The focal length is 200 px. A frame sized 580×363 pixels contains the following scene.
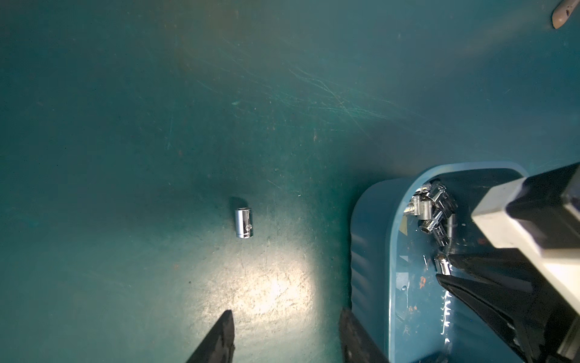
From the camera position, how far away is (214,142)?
0.15 m

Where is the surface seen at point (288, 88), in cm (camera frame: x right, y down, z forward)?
(0.0, -7.7, 16.6)

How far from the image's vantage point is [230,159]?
157mm

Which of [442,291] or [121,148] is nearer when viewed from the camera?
[121,148]

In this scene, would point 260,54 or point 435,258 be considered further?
point 435,258

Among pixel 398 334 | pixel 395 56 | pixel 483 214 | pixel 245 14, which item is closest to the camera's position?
pixel 483 214

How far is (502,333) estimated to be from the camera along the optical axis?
0.15 meters

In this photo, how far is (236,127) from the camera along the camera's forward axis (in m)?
0.16

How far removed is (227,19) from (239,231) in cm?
14.7

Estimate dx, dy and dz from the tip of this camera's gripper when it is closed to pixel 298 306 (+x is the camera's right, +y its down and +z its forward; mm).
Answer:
(10, 49, 88)

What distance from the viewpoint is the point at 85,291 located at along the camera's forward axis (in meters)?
0.14

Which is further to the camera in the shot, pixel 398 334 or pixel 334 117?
pixel 398 334

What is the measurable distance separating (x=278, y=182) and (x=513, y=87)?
0.32m

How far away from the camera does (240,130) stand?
158mm

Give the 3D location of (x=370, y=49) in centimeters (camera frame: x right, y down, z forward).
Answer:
(7.7, -12.0, 18.7)

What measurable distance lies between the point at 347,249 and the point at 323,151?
90 mm

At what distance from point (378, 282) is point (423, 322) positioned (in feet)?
0.51

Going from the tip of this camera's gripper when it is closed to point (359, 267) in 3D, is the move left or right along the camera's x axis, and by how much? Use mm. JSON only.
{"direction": "right", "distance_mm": 59}

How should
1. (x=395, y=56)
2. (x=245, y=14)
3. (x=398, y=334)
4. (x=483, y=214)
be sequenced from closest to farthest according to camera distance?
(x=483, y=214), (x=245, y=14), (x=395, y=56), (x=398, y=334)

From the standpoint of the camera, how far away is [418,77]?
0.20 metres

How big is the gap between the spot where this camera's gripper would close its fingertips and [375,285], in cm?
8.1

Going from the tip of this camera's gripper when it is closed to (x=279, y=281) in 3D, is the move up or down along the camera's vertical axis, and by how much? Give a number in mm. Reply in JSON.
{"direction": "down", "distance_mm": 24}

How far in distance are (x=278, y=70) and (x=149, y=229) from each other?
0.488ft

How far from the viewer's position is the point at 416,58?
0.20 meters

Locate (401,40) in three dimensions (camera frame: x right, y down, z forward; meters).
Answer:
(0.110, -0.134, 0.196)

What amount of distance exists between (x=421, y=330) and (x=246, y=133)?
0.907 ft

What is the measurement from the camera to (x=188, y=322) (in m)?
0.16
